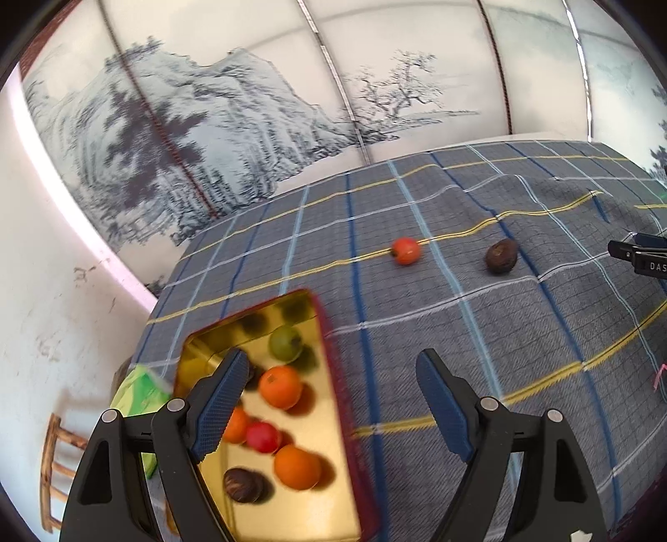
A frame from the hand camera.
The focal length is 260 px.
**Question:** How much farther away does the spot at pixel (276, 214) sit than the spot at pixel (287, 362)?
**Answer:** 30.2 cm

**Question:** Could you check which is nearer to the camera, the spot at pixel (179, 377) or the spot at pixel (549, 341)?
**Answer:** the spot at pixel (549, 341)

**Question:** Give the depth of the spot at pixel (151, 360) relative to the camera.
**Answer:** 34.7 cm

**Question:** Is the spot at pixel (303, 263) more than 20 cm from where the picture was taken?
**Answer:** yes

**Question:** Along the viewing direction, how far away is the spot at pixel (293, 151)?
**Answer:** 64.6 cm

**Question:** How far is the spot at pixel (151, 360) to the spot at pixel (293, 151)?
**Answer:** 61.7 cm

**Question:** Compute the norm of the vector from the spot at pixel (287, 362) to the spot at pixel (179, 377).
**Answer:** 12.7 cm

